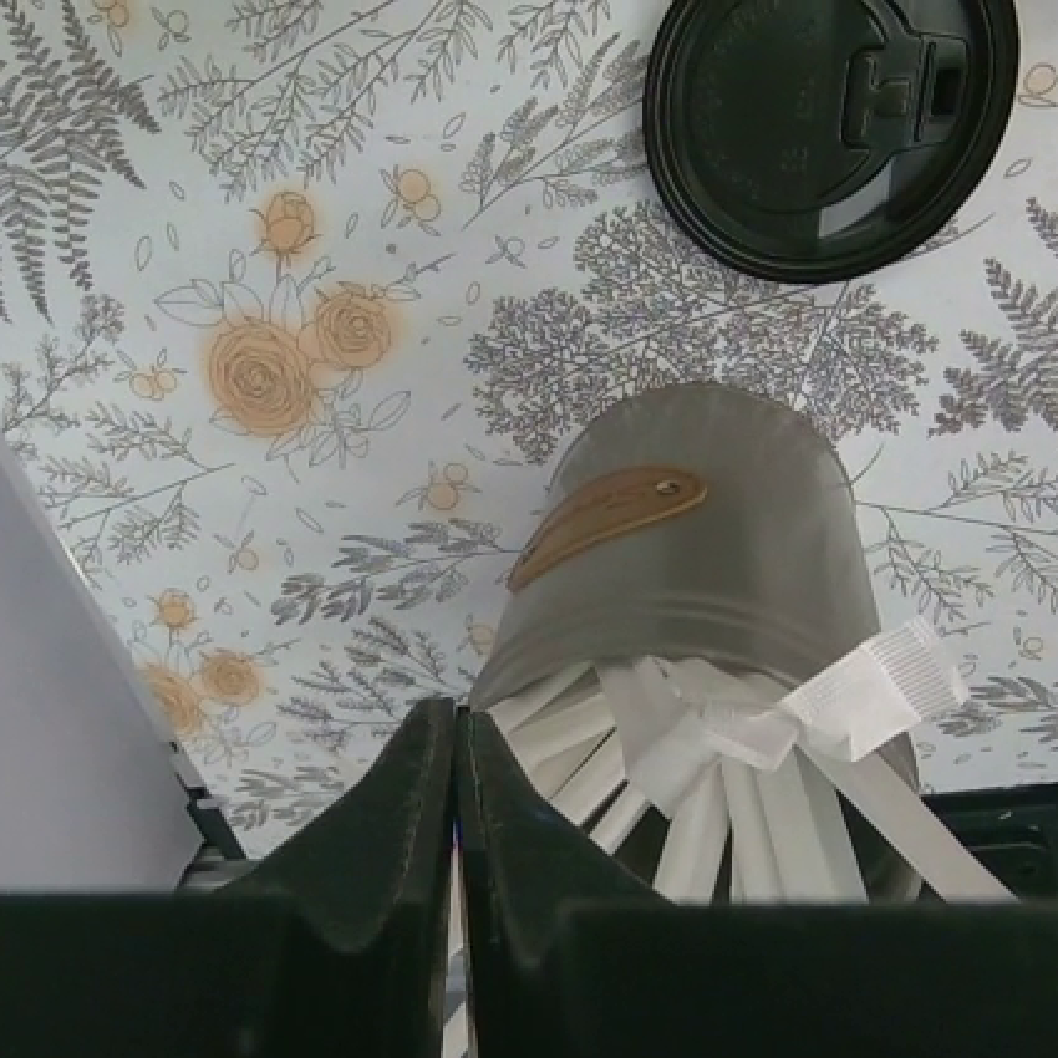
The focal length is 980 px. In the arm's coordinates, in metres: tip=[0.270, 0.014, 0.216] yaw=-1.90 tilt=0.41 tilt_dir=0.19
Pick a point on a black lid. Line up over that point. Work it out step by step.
Black lid: pixel (817, 130)
Where the gripper would land: (593, 358)
Offset right in the image ≈ 0.058 m
Offset up in the image ≈ 0.071 m
Image right, in the arm's axes = (cos(yaw), sin(yaw)) = (cos(-1.90), sin(-1.90)) = (-0.323, -0.946)
Image up, in the arm's axes = (-sin(yaw), cos(yaw)) = (0.946, -0.323)
Move = offset right × image right + offset up × image up = 0.058 × (-0.323, -0.946) + 0.071 × (0.946, -0.323) = (0.048, -0.078) m
New position = tip + move = (0.270, 0.014) + (0.048, -0.078) = (0.318, -0.064) m
Length of the move = √(0.048² + (-0.078)²) = 0.092 m
Lined up before the move (within 0.02 m)? 0.092 ≥ 0.02, so no
